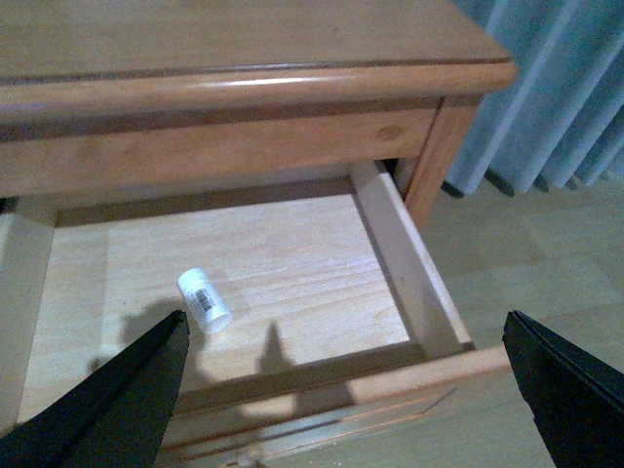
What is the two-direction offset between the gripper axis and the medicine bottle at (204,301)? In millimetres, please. The gripper should go 102 mm to the left and 146 mm down.
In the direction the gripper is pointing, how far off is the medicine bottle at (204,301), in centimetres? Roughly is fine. 19 cm.
